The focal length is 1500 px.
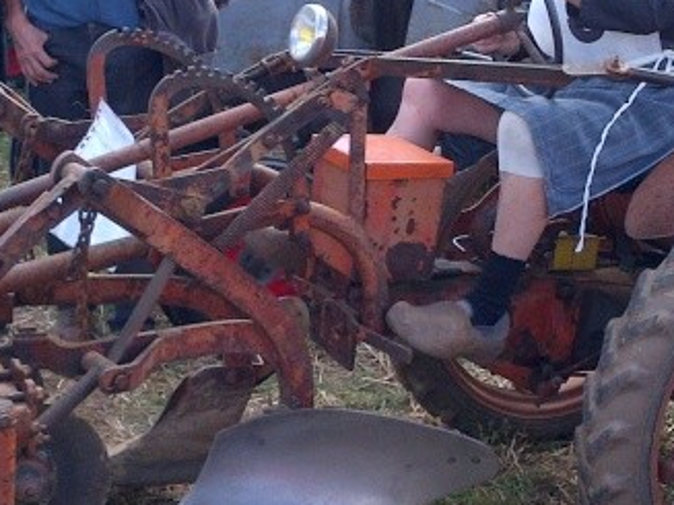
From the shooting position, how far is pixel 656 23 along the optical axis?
11.2 feet

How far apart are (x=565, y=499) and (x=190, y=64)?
5.16 ft

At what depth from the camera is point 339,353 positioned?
3.56 metres

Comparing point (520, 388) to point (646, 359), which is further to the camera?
point (520, 388)

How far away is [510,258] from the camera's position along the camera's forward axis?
3.53m

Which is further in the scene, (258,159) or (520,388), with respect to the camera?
(520,388)

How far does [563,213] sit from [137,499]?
1.33m

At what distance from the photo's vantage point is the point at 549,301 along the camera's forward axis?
379 cm

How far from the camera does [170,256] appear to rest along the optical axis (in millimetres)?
3178

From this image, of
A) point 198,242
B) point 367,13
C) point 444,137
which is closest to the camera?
point 198,242

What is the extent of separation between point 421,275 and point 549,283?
35 centimetres

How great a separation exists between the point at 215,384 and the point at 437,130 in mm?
884

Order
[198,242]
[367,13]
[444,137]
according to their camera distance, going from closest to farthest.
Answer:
[198,242] < [444,137] < [367,13]

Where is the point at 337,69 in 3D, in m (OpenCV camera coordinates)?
(0.00, -0.41, 3.38)

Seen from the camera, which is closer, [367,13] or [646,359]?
[646,359]

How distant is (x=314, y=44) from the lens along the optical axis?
337cm

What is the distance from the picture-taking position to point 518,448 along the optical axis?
4.38m

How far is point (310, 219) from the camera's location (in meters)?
3.42

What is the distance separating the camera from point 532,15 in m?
3.88

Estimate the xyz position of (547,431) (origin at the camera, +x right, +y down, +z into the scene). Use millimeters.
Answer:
(622, 532, 4455)

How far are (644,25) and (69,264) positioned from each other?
1.38m

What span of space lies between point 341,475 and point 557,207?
788 mm

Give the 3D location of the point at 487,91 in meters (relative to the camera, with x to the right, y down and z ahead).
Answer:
(0.37, -0.40, 3.75)
